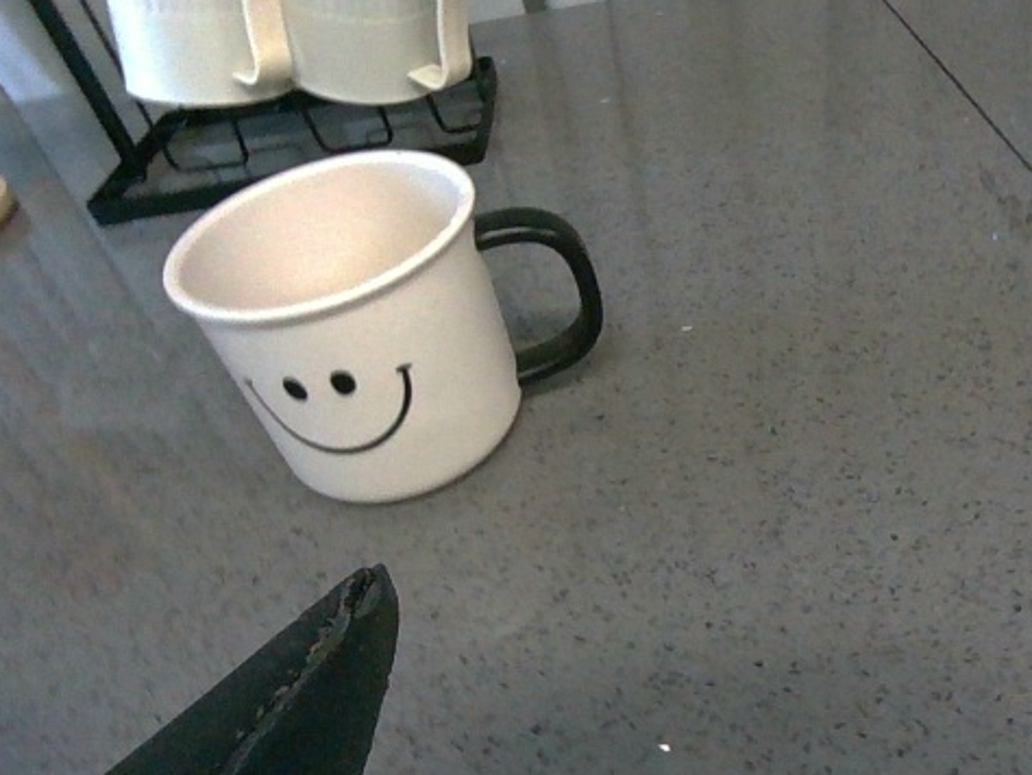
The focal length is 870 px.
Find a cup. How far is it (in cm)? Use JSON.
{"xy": [399, 312], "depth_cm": 24.4}
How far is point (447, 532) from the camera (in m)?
0.28
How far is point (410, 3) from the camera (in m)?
0.40
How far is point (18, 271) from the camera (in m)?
0.45
